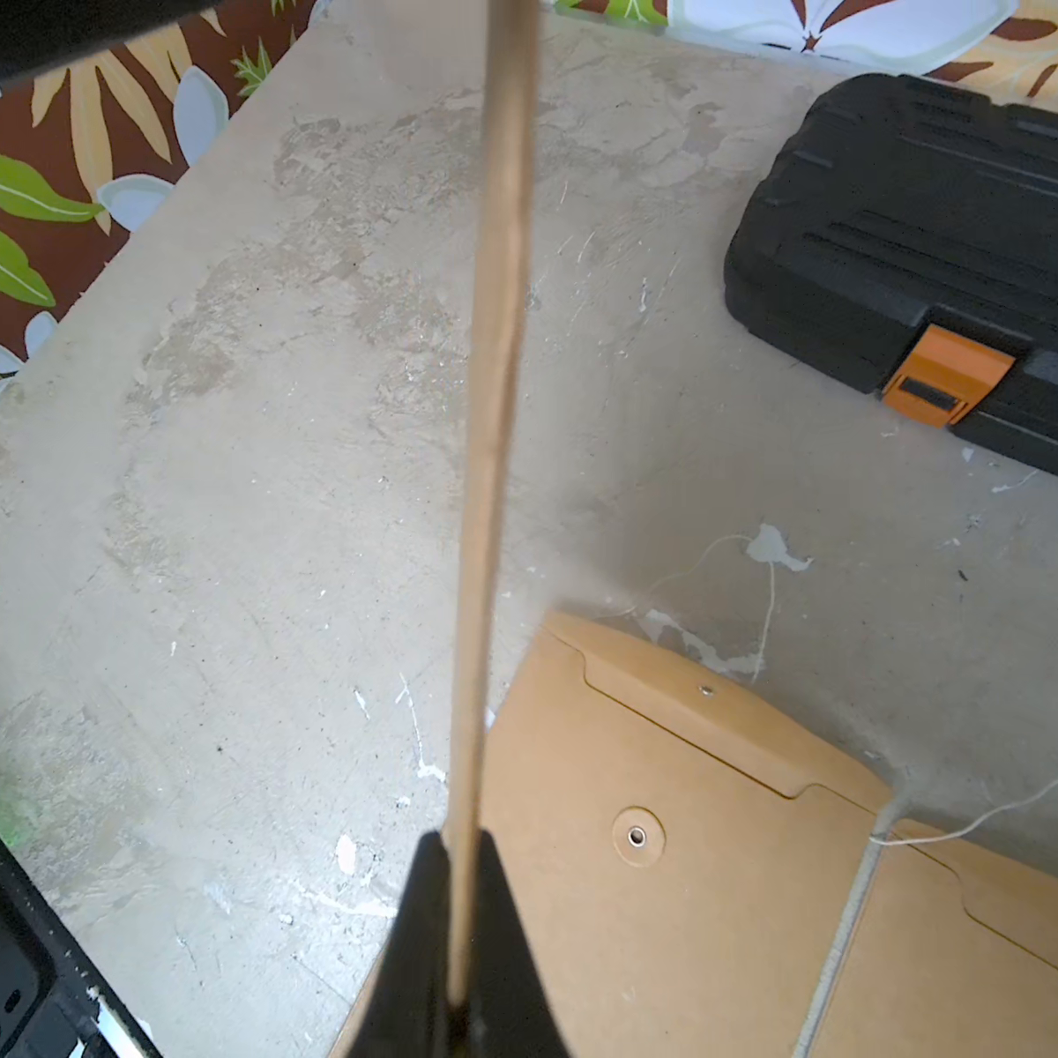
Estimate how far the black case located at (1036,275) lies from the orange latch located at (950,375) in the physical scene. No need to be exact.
roughly 5 centimeters
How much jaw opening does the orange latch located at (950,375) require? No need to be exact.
roughly 4 centimeters
